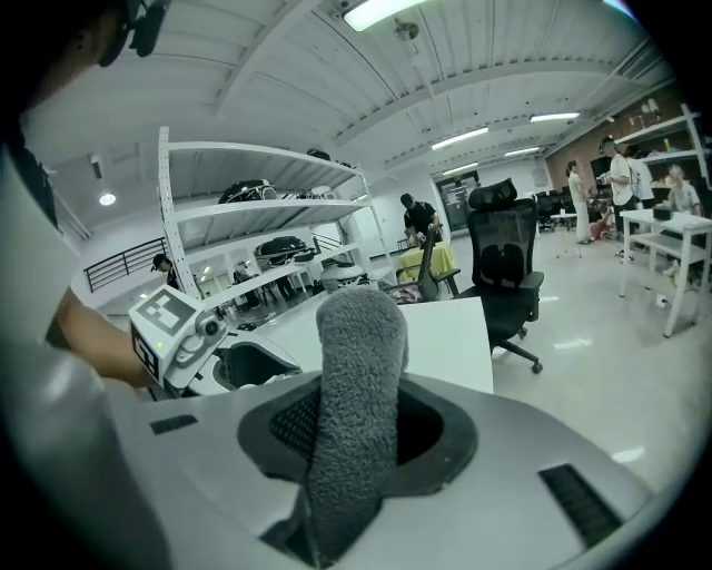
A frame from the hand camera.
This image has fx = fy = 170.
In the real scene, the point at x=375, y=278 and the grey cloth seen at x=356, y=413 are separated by 1.66 metres, point to point.
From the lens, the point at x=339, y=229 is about 2.36 metres away.
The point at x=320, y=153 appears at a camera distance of 1.45 metres.
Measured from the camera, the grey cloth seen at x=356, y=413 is 0.06 metres away.
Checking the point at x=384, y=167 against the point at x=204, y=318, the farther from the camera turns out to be the point at x=384, y=167.
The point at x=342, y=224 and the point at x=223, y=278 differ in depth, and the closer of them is the point at x=342, y=224.
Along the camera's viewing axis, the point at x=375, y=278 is 1.70 metres out.
